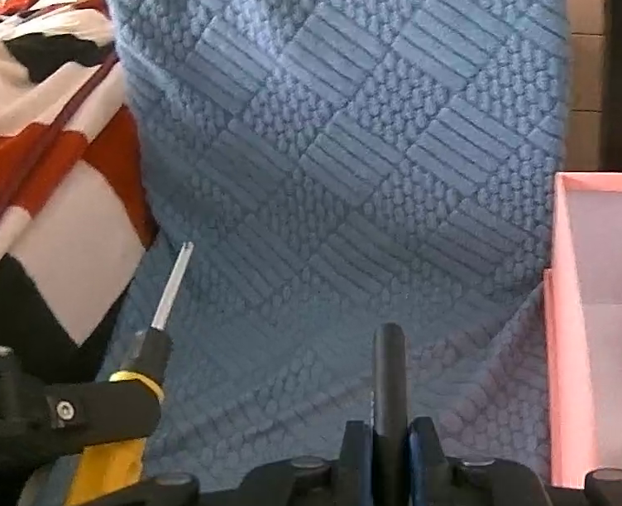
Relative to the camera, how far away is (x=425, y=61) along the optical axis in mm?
408

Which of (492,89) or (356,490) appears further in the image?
(492,89)

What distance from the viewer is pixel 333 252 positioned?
501 mm

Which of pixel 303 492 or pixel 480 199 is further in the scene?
pixel 480 199

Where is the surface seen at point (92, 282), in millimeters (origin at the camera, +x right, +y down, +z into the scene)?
(-180, 23, 483)

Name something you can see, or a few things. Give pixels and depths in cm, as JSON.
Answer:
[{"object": "thin black stick", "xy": [391, 380], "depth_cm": 13.0}]

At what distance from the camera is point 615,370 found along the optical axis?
372 millimetres

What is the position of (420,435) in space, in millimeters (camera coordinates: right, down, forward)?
(20, 34, 111)

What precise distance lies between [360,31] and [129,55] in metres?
0.187

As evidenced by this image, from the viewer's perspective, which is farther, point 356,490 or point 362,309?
point 362,309

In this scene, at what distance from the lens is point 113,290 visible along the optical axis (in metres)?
0.507

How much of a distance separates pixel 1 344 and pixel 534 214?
39.9 cm

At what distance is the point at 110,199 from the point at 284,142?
0.155 meters

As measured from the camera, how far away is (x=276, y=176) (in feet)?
1.609

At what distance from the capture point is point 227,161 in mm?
494

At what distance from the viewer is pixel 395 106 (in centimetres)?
43.1

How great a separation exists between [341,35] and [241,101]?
97 mm

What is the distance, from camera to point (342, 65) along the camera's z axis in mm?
427
